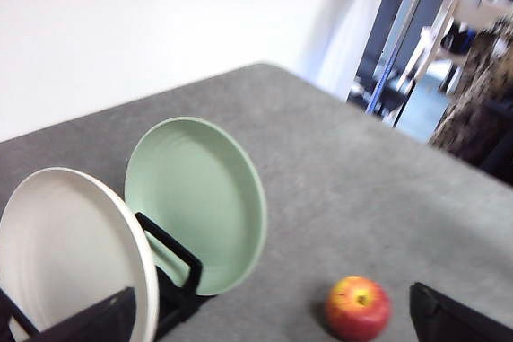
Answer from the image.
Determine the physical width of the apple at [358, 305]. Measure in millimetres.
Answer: 72
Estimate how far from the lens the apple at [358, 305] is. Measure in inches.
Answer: 18.1
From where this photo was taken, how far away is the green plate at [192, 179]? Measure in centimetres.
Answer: 47.4
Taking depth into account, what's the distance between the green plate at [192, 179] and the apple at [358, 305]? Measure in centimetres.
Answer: 23.8
